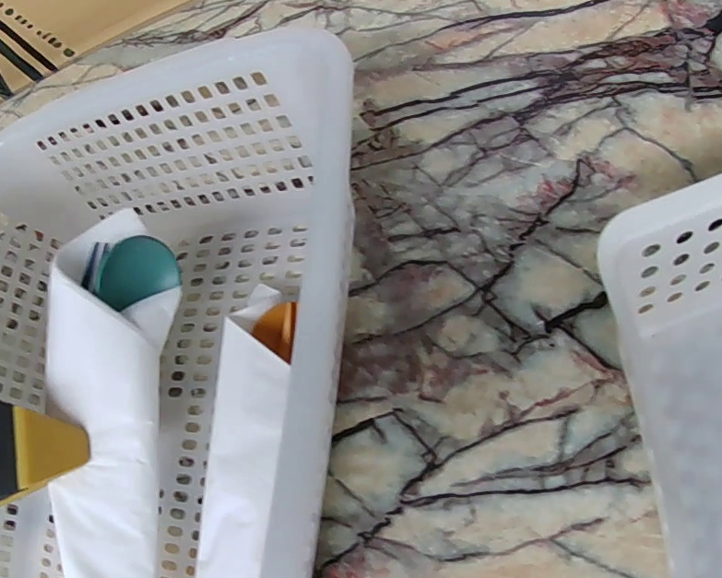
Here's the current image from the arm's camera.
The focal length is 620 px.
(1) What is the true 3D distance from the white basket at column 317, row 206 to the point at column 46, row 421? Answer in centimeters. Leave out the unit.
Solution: 14.1
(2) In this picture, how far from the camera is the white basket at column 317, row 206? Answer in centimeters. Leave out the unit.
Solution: 21.8
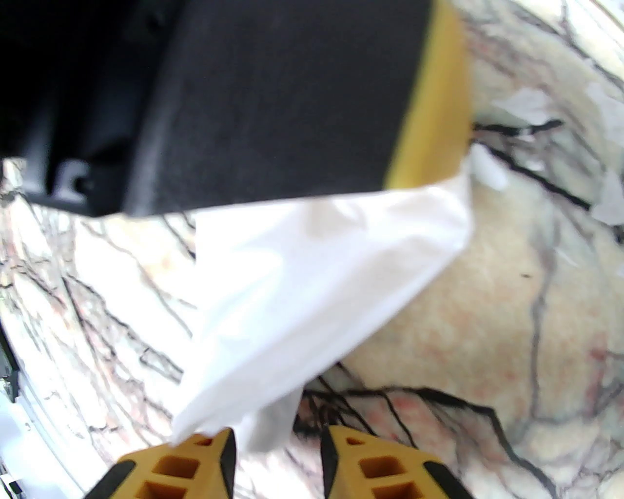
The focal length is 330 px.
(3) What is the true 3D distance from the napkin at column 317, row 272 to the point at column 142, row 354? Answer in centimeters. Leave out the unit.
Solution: 9.5
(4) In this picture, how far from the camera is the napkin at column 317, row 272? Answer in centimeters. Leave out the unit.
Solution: 8.2
